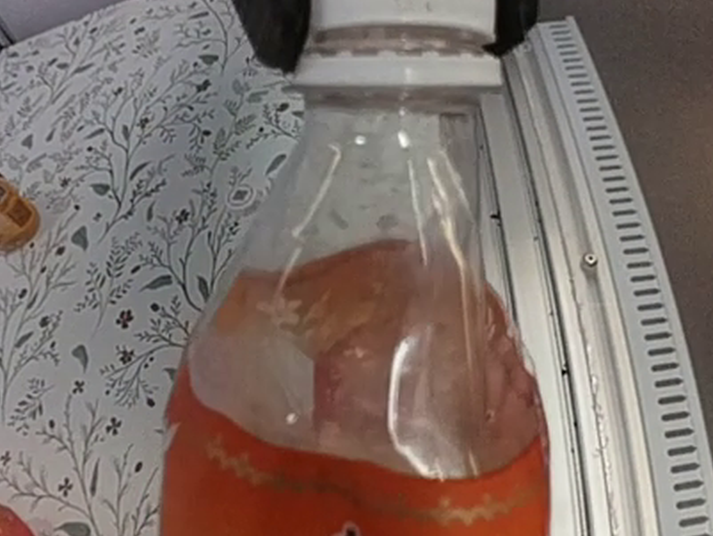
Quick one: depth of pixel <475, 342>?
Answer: Depth: 6.6 centimetres.
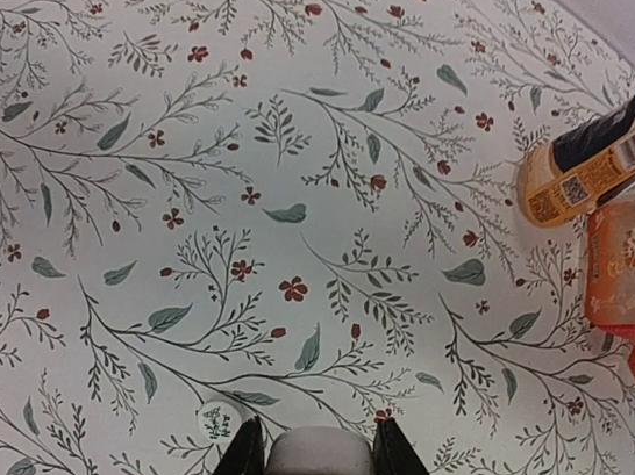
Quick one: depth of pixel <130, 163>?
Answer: Depth: 25.8 centimetres.
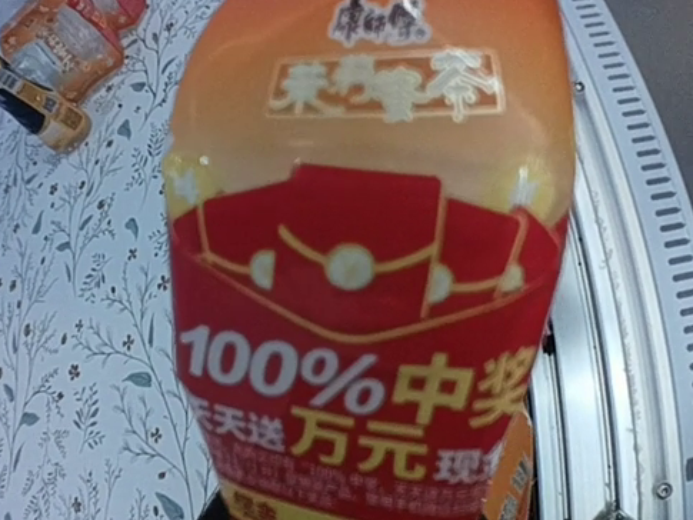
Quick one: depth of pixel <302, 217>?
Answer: Depth: 4.8 centimetres.
